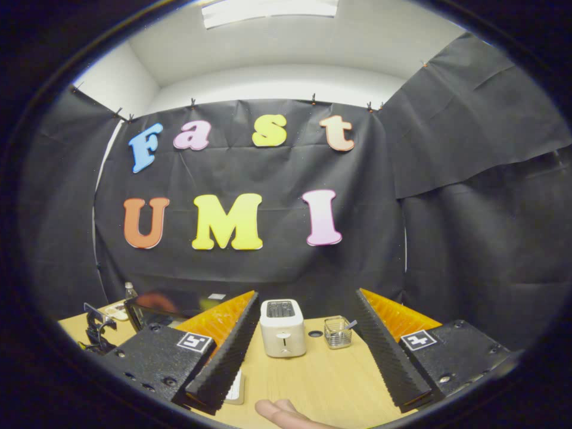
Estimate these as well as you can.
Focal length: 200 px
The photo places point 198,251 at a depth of 0.849 m.
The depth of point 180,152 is 0.927 m.
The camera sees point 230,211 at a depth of 0.913 m.
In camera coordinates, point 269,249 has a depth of 0.890 m.
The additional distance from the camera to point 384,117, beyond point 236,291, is 0.138 m.
